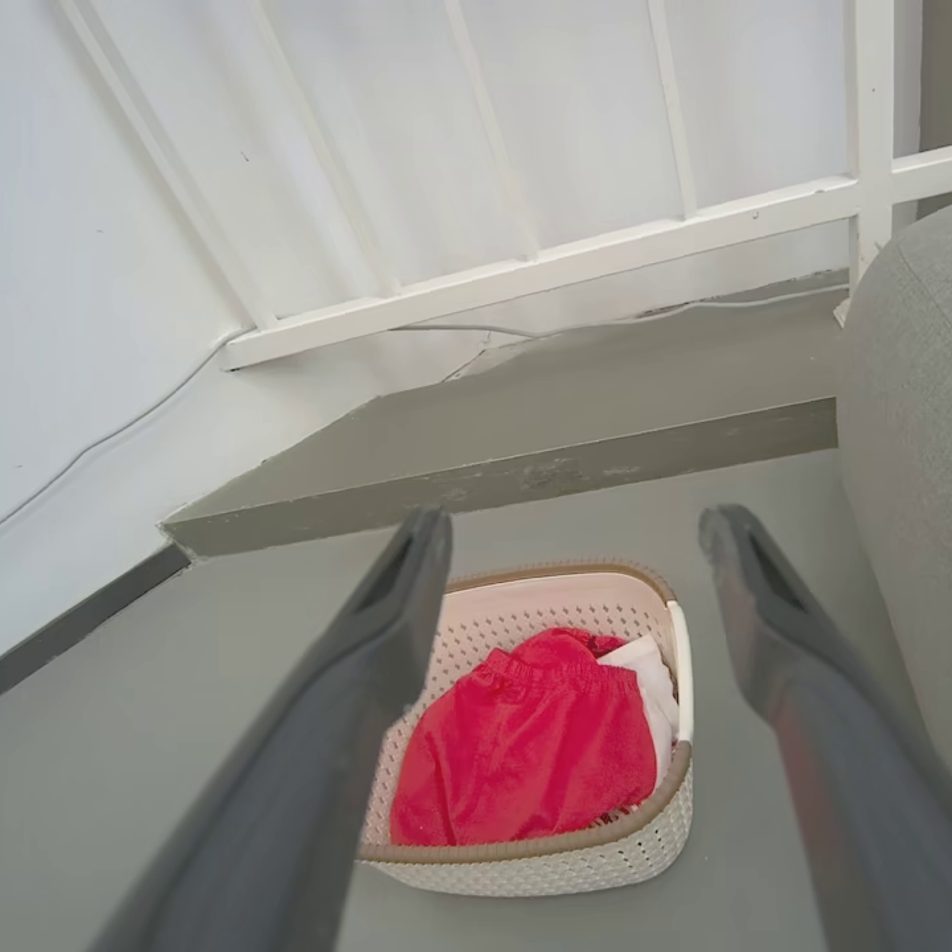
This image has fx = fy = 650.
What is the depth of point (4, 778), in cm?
73.0
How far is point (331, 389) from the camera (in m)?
1.017
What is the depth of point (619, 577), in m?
0.528
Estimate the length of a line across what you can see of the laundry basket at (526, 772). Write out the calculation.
True size ≈ 23.7 cm
Endpoints: (526, 569), (526, 895)
Apparent size = 895 - 569 = 326 px
